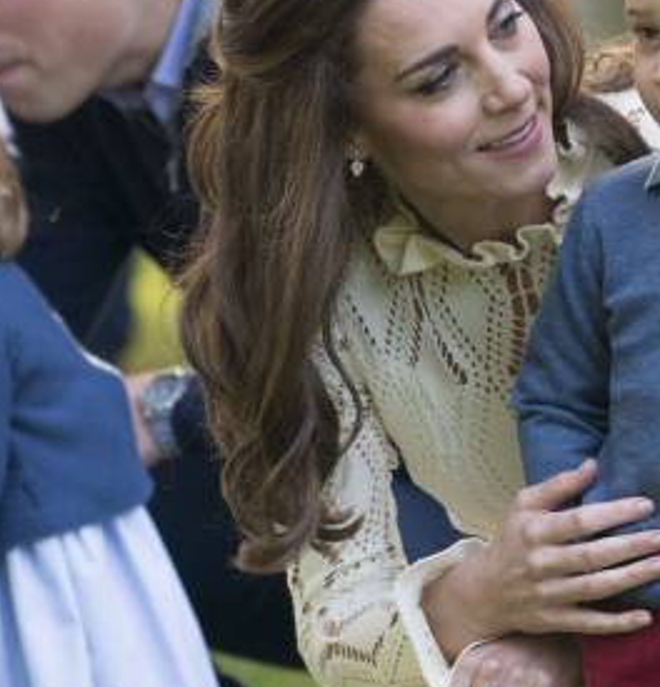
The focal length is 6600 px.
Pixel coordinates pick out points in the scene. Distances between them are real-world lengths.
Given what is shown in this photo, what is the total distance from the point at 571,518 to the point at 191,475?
222 cm

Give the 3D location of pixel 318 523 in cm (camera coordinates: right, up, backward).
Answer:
(-1, -16, -594)

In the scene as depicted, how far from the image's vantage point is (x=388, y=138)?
224 inches

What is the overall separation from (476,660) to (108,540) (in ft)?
4.24

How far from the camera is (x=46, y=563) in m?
6.75

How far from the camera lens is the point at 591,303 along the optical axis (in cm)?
545

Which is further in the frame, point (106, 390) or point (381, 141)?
point (106, 390)

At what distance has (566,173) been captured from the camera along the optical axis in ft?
19.2

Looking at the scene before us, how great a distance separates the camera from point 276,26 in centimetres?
563

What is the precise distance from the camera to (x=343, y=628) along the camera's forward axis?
5.89m

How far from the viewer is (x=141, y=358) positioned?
15434 mm

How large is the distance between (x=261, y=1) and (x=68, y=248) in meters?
2.25

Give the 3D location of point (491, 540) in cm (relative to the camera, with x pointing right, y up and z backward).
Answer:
(14, -17, -583)

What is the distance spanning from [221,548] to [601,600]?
6.97 ft

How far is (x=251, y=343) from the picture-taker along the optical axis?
19.0 ft

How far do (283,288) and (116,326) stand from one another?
5.02 m

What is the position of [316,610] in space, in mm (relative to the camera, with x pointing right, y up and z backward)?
(-12, -242, -5956)

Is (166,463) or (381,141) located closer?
(381,141)

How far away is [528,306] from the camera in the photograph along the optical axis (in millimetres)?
5969

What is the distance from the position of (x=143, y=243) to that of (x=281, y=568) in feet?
6.15

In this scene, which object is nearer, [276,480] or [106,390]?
[276,480]
